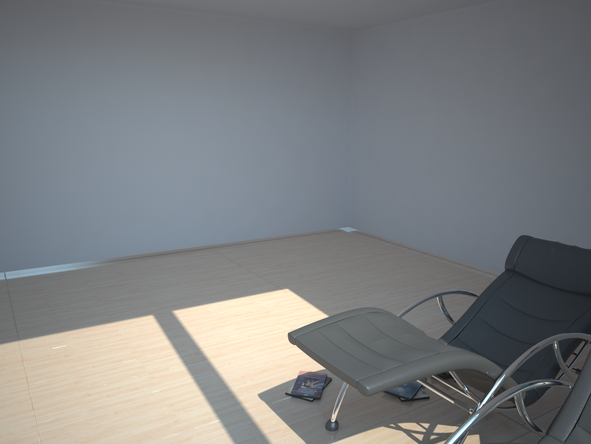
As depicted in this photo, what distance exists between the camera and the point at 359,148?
7560mm

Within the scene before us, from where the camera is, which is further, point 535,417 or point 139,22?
point 139,22

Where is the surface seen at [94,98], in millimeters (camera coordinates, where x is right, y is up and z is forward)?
(-2250, 1379, 5726)

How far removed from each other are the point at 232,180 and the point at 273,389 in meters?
3.91

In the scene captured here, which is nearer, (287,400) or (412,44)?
(287,400)

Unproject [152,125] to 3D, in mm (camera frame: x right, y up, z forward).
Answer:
(-1714, 1149, 6118)

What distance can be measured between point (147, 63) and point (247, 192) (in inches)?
80.9

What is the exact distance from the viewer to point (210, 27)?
628 cm

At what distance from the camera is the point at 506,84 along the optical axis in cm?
540

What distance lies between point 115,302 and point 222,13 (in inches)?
144

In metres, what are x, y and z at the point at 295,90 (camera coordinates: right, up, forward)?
(0.00, 1.81, 7.06)

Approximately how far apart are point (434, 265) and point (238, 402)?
3.62 metres

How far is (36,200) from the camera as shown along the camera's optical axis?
5601 mm

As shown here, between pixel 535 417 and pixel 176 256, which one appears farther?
pixel 176 256

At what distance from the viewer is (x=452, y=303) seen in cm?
488

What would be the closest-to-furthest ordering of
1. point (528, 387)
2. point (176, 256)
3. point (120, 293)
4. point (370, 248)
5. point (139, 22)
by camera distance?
point (528, 387)
point (120, 293)
point (139, 22)
point (176, 256)
point (370, 248)

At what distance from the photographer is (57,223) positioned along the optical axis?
5.76 metres

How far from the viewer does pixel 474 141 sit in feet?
19.1

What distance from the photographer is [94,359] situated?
12.1 feet

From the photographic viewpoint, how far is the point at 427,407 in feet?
10.3

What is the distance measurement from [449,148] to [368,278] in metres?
1.90

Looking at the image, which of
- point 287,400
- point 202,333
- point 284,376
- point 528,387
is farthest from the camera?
point 202,333

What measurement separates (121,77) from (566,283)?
16.3ft
